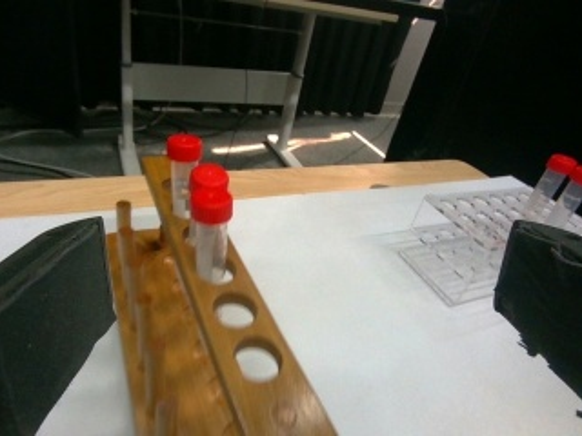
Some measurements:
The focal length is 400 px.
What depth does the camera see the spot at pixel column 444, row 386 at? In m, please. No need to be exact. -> About 0.29 m.
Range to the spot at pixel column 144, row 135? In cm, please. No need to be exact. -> About 184 cm.
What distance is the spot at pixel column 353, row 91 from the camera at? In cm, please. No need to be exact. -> About 256 cm.
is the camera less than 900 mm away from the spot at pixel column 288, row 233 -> Yes.
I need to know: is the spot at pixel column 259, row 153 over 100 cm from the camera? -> Yes.
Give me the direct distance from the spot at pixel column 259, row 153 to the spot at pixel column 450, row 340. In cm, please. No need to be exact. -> About 170 cm.
